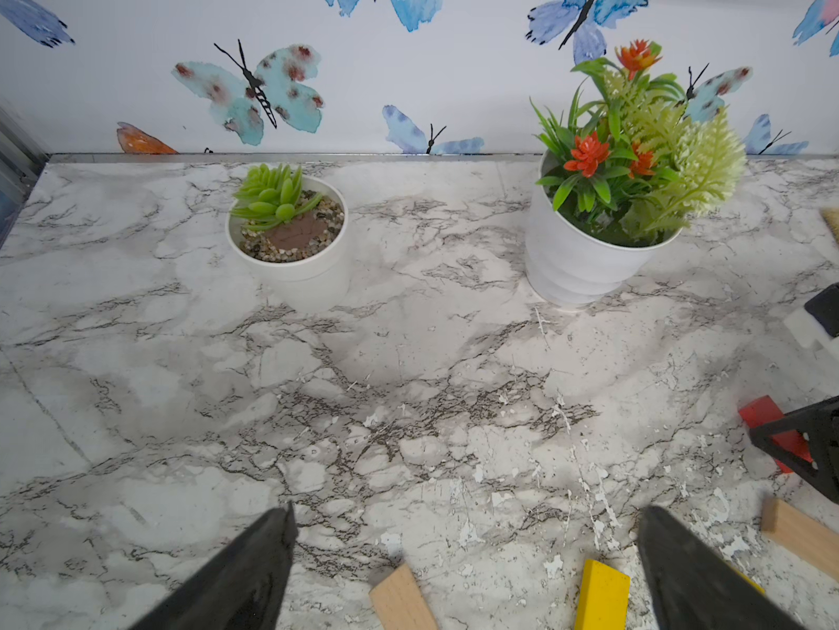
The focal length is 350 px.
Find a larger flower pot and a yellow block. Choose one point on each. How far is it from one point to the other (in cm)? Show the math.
Larger flower pot: pixel (578, 268), depth ≈ 30.7 cm
Yellow block: pixel (602, 607), depth ≈ 25.1 cm
Difference in the image plane ≈ 23.4 cm
Depth difference = 30.7 − 25.1 = 5.6 cm
Total distance = √(difference in the image plane² + depth difference²) = √(23.4² + 5.6²) = 24.1 cm
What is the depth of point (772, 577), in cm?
28.6
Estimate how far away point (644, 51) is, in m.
0.232
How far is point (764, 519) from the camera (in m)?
0.303
